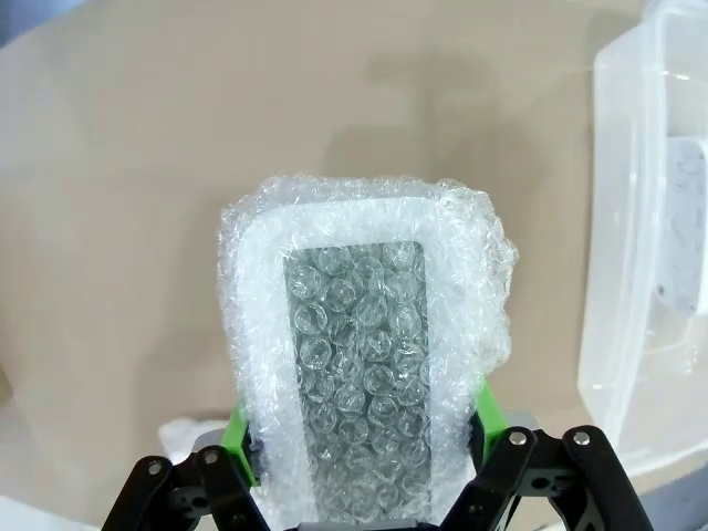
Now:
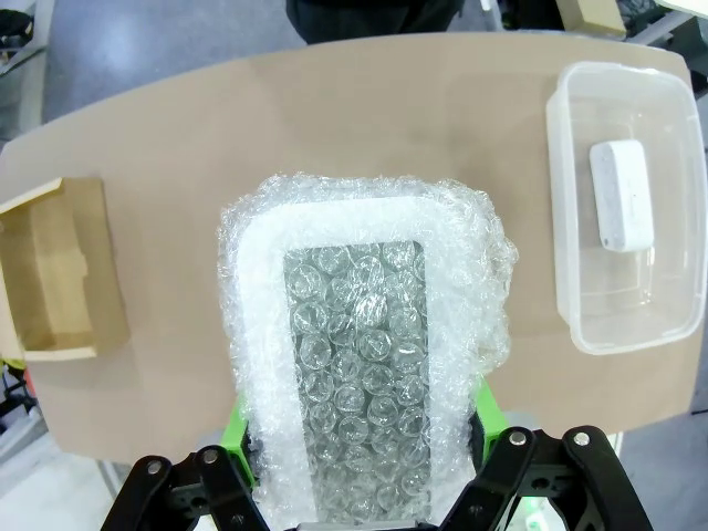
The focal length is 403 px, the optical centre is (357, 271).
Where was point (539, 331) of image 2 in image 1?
[546, 409]
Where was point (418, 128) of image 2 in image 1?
[368, 89]
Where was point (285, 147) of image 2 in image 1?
[143, 132]
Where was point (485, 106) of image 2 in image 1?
[491, 52]
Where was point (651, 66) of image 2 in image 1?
out of view
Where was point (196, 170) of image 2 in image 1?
[34, 176]
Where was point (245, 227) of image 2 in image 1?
moved
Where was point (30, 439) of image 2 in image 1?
out of view
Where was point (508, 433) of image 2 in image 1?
on the gripper
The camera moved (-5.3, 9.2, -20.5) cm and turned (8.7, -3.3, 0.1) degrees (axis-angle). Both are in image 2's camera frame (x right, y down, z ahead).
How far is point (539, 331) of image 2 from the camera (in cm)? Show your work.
Match in image 1: (546, 409)
Lens distortion: too large to triangulate
Depth ≈ 49.6 cm
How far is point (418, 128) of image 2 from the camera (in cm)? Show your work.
Match in image 1: (368, 89)
Lens distortion: too large to triangulate
Depth ≈ 46.8 cm
